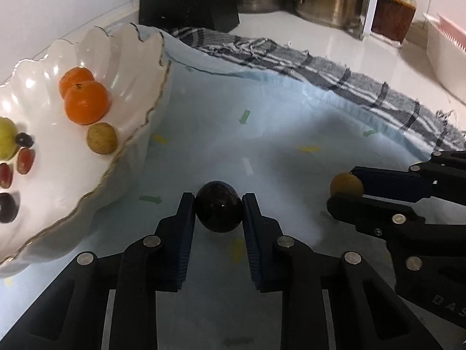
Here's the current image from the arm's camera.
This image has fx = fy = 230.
<question>After a 180-degree roll of the camera about its lens axis, is the dark plum pictured to the left or right of the tan fruit near x=102, y=137?</question>
<answer>left</answer>
<question>Plotting raw top-origin pixel (x, y) centers on a standard y-up chart, which point sits nearer the chart's bottom, the tan fruit near x=102, y=137 or the dark plum?</question>
<answer>the tan fruit</answer>
<question>Suppose the dark plum and the tan fruit near x=102, y=137 swapped positions. From the camera's view, which side of the dark plum would the tan fruit near x=102, y=137 sit on, right or left?</question>
<answer>right</answer>
<question>Suppose a haze effect is added that grows stronger toward the bottom of the picture; which of the tan fruit near x=102, y=137 or the dark plum looks hazier?</question>
<answer>the dark plum</answer>
